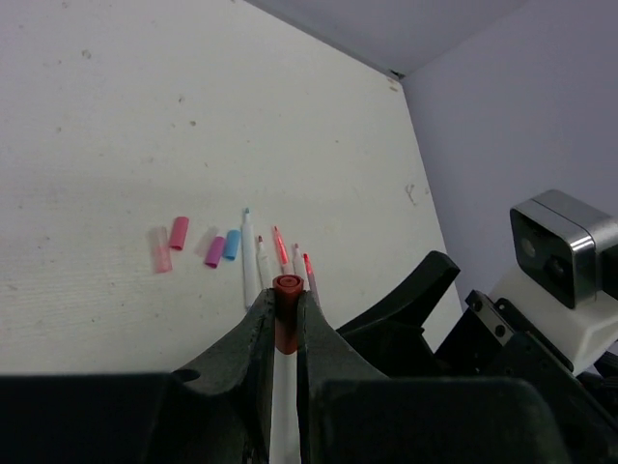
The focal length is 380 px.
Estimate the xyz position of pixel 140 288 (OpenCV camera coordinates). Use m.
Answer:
(-0.146, 0.045, 0.313)

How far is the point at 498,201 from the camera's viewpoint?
0.74 m

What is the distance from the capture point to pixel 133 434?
32mm

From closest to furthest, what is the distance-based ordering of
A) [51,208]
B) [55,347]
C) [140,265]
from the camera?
[55,347] < [51,208] < [140,265]

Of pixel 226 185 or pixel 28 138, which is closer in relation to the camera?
pixel 28 138

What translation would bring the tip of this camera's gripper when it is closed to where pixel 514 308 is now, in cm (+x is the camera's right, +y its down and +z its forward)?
(10.9, 1.3, 4.0)

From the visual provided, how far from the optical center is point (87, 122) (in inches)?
12.48

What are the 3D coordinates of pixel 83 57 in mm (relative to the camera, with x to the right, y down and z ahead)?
(-205, -157, 330)

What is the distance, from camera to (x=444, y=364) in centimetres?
21.3

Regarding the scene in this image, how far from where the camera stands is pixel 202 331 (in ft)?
1.12

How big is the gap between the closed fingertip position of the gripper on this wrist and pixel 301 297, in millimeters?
14

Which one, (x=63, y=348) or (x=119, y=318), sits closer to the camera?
(x=63, y=348)

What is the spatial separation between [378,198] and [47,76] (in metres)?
0.46

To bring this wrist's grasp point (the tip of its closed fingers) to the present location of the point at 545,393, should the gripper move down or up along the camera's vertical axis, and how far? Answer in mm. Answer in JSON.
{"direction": "down", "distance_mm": 40}

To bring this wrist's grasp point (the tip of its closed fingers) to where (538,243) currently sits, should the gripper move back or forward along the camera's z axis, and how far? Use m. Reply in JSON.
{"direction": "forward", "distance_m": 0.019}

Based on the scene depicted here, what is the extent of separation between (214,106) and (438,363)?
35.4 centimetres

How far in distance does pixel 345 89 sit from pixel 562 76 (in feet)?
1.30

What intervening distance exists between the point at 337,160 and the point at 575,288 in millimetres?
440

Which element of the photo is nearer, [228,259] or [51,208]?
[51,208]

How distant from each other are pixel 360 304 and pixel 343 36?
49.1 cm

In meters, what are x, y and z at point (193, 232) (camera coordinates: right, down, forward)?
(-0.117, -0.002, 0.363)

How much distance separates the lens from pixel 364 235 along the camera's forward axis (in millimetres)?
567

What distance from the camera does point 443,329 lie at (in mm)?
665

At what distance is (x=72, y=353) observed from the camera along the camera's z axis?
0.876 ft

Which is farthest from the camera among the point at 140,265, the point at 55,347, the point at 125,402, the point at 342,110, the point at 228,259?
the point at 342,110

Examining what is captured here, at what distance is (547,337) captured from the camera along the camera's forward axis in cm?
17.2

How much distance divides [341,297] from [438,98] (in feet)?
1.84
